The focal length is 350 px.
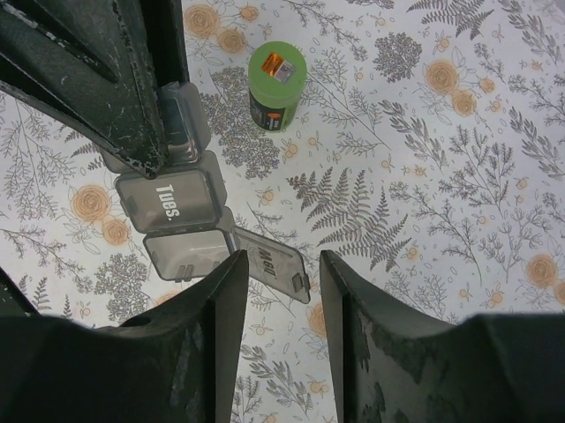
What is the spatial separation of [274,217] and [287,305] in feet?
0.327

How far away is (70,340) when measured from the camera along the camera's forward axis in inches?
1.35

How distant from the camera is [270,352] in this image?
1.256 ft

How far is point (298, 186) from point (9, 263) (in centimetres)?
32.1

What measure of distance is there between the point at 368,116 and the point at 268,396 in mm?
337

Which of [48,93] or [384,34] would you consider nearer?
[48,93]

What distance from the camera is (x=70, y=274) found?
36.8cm

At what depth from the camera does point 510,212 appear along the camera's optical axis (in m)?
0.412

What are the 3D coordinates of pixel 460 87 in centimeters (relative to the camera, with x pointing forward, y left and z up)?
(41.2, -21.0, 15.4)

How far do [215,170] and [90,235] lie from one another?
292 millimetres

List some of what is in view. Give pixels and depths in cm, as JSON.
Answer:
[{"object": "pill organizer", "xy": [171, 199], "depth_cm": 13.9}]

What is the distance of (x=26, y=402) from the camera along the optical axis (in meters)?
0.030

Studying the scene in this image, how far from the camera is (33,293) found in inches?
14.35

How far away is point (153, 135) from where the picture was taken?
11.9 centimetres

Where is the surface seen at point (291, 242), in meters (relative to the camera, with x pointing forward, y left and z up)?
(0.389, -0.006, -0.031)

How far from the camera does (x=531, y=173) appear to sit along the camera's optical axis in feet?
1.365

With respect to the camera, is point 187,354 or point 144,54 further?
point 144,54
